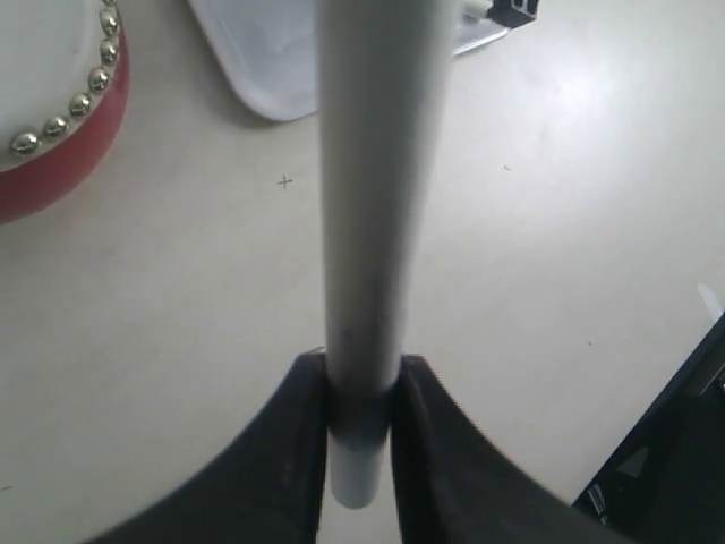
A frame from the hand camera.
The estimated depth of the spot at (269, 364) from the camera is 0.33 meters.
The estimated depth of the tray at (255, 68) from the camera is 0.35 meters.
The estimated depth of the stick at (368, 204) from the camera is 0.07 meters.
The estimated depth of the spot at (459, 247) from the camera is 0.41 meters.
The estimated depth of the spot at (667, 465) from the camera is 0.48 meters.
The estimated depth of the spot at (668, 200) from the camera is 0.54 meters.
